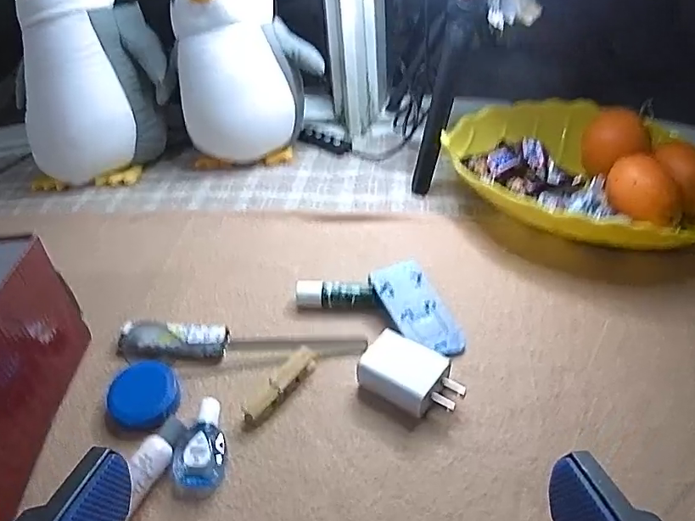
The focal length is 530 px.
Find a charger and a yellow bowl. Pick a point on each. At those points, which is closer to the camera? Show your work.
Charger: at (399, 368), depth ~ 30.7 cm
Yellow bowl: at (558, 123), depth ~ 48.7 cm
Depths: 30.7 < 48.7
Closer to the camera: charger
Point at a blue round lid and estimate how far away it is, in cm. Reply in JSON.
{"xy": [144, 391], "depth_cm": 32.1}
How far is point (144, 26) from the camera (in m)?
0.474
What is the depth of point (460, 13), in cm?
39.5
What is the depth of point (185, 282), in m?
0.410
